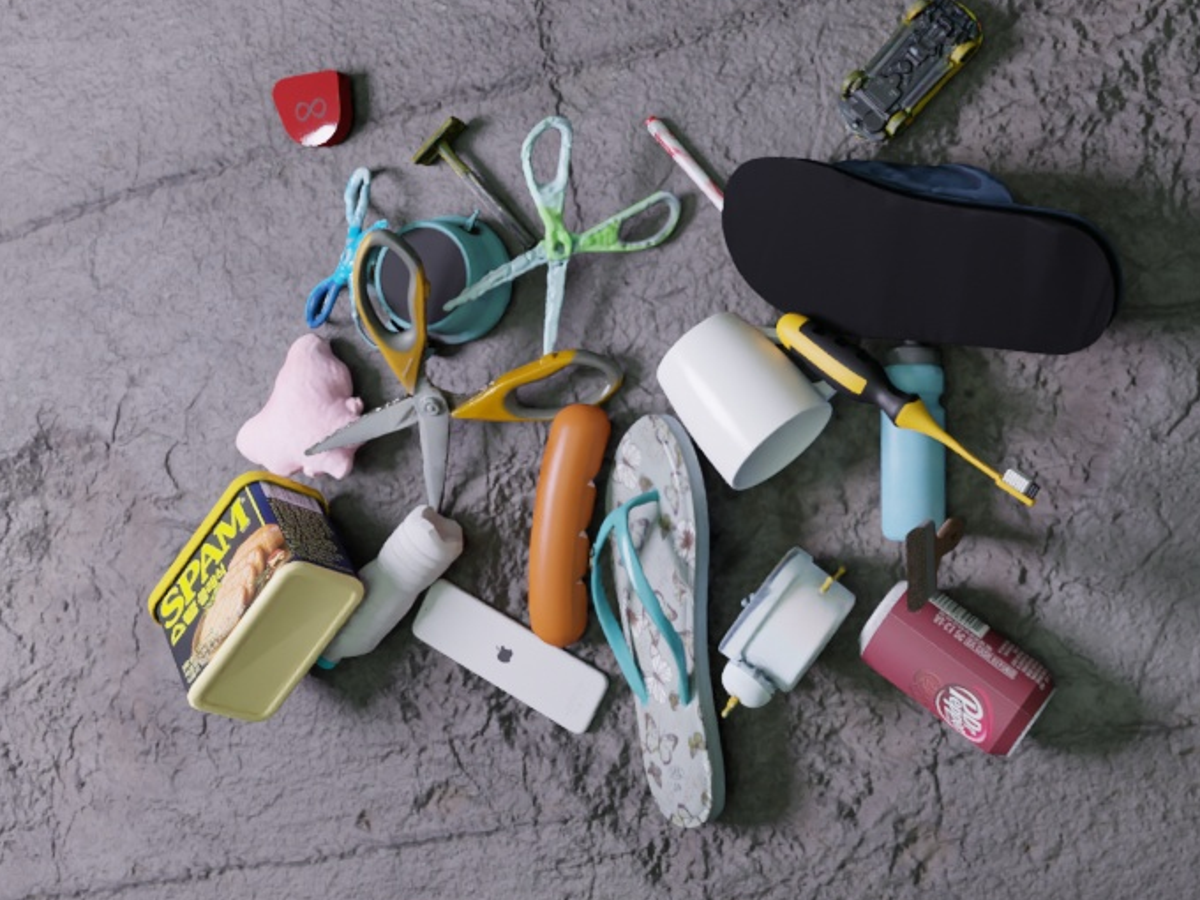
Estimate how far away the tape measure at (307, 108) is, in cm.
115.6
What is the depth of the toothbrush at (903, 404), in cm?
98.2
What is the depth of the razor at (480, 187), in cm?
111.6
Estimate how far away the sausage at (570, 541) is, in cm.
107.5
